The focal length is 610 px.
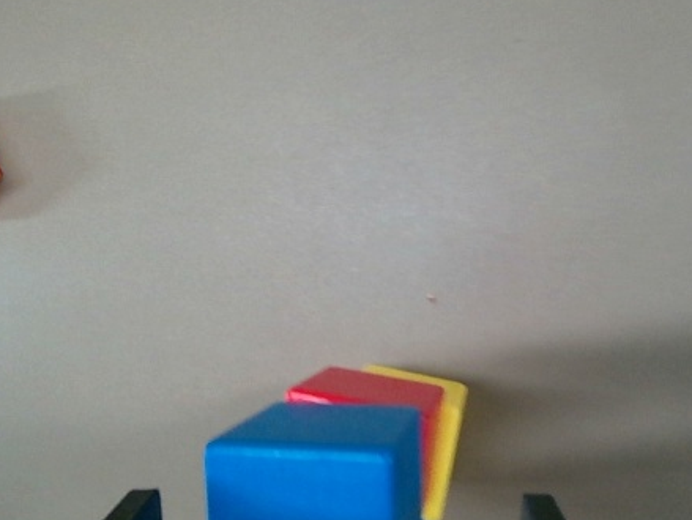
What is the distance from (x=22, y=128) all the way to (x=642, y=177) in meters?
0.324

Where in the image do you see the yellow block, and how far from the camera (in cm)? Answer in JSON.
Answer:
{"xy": [446, 443], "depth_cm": 24.7}

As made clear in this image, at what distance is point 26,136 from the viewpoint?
350 millimetres

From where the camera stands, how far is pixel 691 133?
26.5cm

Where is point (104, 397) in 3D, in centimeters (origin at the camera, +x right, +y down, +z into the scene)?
(-13.1, 7.5, 33.8)

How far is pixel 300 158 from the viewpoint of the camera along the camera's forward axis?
1.018 ft

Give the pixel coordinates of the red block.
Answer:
(352, 385)

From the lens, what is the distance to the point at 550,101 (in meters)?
0.280

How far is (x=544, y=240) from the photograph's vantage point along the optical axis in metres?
0.280

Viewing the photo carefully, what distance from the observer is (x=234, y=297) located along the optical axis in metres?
0.319

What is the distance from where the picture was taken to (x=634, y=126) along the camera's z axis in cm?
27.1

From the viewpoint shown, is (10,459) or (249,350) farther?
(10,459)

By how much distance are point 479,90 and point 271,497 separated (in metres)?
0.218

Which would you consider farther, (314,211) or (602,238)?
(314,211)

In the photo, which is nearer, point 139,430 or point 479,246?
point 479,246

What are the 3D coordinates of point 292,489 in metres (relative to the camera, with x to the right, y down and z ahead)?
(-0.012, 0.051, 0.135)

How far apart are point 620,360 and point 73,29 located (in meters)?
0.329

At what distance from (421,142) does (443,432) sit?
13.7 centimetres

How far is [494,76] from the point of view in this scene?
0.287 metres
